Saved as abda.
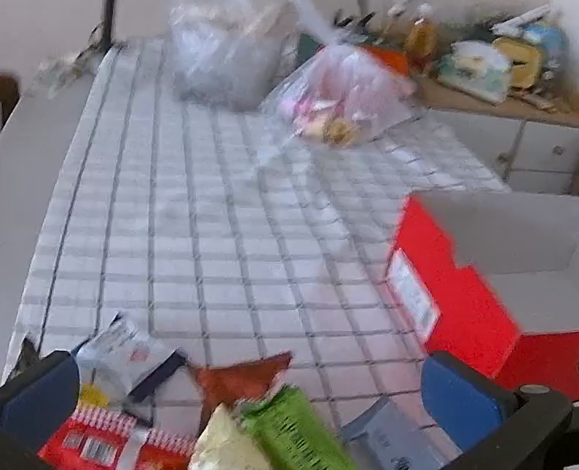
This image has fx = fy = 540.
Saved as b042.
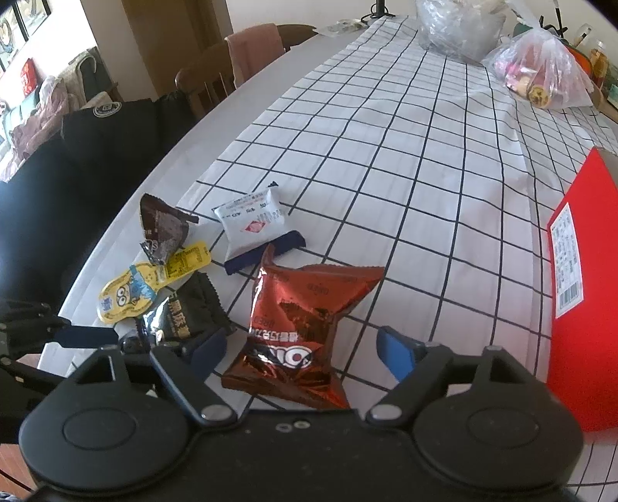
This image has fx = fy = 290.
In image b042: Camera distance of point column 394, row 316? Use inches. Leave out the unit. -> 7.6
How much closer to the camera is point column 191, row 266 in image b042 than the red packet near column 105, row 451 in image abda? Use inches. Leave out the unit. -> 2.8
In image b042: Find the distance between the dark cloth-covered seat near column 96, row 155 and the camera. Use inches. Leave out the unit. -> 18.5
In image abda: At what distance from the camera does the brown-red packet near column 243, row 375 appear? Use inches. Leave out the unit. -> 14.6
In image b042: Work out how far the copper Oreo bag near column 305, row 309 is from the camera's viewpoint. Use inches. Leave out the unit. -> 5.8
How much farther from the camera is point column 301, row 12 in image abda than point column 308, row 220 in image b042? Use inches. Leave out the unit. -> 20.7
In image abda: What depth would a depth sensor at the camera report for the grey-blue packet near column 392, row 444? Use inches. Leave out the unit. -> 14.8
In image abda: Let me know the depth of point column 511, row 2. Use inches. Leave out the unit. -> 54.6
